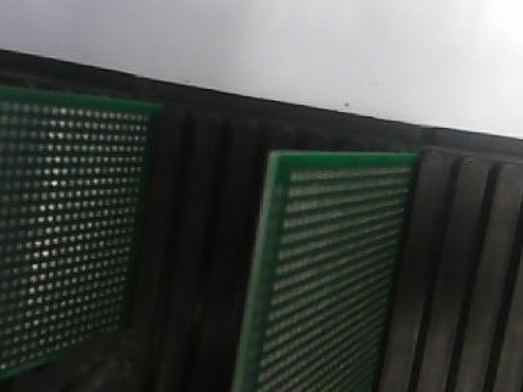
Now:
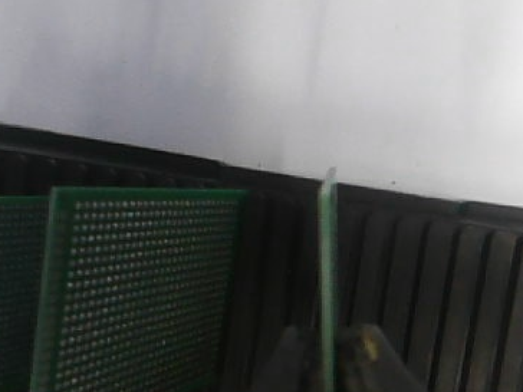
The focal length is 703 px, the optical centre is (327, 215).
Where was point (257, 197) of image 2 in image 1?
[174, 113]
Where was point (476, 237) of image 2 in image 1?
[441, 167]
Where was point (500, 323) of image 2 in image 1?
[468, 269]
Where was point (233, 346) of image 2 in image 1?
[145, 296]
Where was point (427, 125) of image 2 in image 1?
[387, 35]
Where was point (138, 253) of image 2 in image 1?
out of view
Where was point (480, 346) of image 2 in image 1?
[444, 296]
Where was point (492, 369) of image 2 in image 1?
[457, 324]
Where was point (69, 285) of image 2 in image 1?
out of view
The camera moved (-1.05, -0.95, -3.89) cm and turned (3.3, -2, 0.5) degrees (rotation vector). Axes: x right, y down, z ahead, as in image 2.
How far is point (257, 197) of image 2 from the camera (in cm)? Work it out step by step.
In image 1: (174, 113)
Lens distortion: small
Without the rotation = (174, 113) rotated by (-3.3, 2, -0.5) degrees = (200, 156)
Shift in x = 200 - 257 = -57 px
Pixels from centre = 200 - 327 = -127 px
Depth = (focal length * move right - pixels from centre * move ahead) / shift = (703 * (-1.05) - (-127) * (-3.89)) / (-57) = (-738.15 - 494.03) / (-57) = -1232.18 / (-57) = 21.6 cm
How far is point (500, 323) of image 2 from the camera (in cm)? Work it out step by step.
In image 1: (468, 269)
Lens distortion: small
Without the rotation = (468, 269) rotated by (-3.3, 2, -0.5) degrees = (495, 309)
Shift in y = 309 - 323 = -14 px
Pixels from centre = 309 - 215 = 94 px
Depth = (focal length * move down - pixels from centre * move ahead) / shift = (703 * (-0.95) - 94 * (-3.89)) / (-14) = (-667.85 - (-365.66)) / (-14) = -302.19 / (-14) = 21.6 cm
